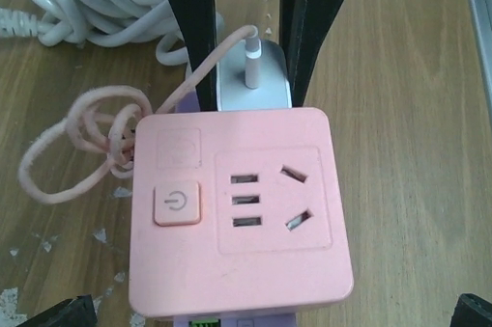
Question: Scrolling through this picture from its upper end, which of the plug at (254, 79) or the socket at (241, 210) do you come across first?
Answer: the plug

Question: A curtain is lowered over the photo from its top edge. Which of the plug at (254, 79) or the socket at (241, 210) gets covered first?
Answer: the plug

